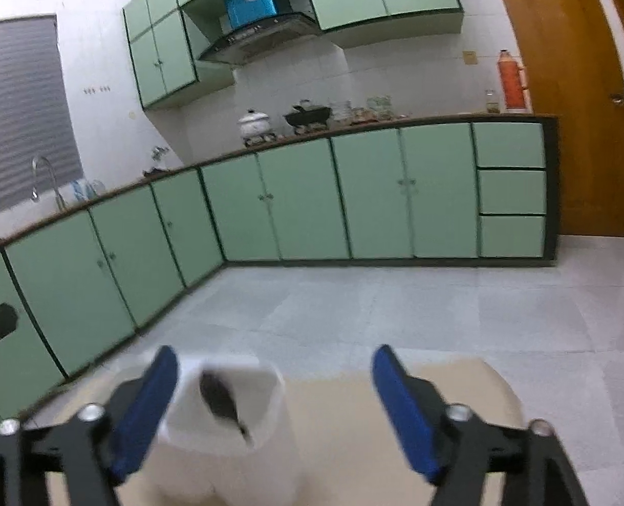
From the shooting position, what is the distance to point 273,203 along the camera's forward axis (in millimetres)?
1848

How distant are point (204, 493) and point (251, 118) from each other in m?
2.034

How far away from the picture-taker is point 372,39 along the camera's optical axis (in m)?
1.605

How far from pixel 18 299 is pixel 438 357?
170.4cm

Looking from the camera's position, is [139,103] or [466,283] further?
[139,103]

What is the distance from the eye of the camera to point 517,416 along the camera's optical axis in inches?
9.67

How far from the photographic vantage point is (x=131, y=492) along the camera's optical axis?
0.655 feet

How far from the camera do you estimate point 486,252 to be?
1448mm

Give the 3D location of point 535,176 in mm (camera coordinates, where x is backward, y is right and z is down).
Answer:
(-1191, 1078, -379)

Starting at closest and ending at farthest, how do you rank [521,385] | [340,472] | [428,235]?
[340,472], [521,385], [428,235]

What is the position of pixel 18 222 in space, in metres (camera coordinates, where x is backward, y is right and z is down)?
(-1.216, -1.686, -0.215)

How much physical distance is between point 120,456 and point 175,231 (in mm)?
1888

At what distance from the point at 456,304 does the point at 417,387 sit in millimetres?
1334

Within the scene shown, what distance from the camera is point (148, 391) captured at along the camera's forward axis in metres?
0.079

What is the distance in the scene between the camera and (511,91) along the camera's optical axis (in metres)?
1.185

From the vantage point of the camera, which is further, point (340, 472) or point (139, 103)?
point (139, 103)

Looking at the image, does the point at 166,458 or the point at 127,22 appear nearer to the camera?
the point at 166,458

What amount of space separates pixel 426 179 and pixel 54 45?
2.559 metres

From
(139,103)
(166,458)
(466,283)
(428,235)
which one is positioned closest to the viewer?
(166,458)

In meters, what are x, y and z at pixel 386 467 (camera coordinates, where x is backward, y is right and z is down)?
(-0.216, 0.069, 0.180)

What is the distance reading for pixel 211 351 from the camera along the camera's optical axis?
4.141ft

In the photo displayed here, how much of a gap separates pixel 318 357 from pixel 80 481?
114.4cm

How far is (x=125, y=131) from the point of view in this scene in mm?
1927
